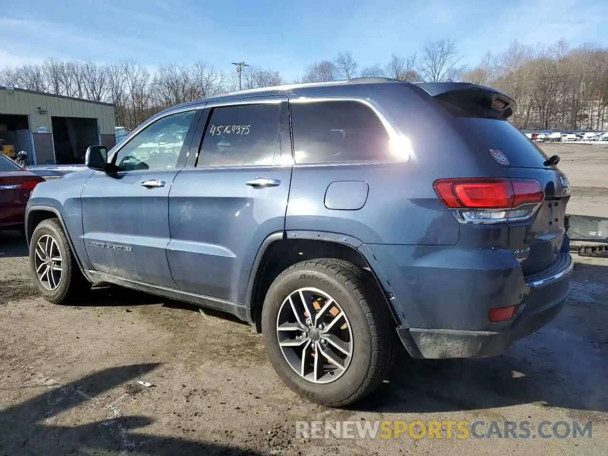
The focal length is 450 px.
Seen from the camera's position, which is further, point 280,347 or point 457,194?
point 280,347

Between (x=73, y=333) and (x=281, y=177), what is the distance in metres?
2.40

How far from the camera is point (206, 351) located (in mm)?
3480

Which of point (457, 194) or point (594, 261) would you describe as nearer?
point (457, 194)

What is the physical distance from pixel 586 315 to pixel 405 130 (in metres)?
2.91

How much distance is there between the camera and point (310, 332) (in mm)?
2754

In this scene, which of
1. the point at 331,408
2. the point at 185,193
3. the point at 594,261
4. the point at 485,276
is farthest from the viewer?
the point at 594,261

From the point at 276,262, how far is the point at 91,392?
1.44 meters

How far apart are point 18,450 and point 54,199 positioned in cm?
270

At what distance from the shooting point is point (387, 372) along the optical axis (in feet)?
8.44

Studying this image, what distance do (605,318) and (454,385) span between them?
80.4 inches

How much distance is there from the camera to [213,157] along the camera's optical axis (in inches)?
132

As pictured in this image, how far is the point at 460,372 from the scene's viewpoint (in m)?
3.16

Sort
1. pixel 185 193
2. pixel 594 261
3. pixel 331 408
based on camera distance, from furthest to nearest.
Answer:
pixel 594 261, pixel 185 193, pixel 331 408

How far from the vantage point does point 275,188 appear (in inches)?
112

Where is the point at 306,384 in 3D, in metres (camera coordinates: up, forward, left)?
(-0.96, 2.77, -0.01)

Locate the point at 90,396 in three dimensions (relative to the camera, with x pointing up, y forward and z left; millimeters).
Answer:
(-1061, 2844, 1345)

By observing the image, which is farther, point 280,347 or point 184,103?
point 184,103

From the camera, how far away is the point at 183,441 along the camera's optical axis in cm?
242

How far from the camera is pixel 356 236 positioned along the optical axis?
249 centimetres

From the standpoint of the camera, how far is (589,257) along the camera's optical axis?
6051mm

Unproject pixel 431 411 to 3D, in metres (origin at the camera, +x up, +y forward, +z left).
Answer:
(-1.09, 2.69, -0.76)

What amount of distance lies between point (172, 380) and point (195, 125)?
1901 millimetres
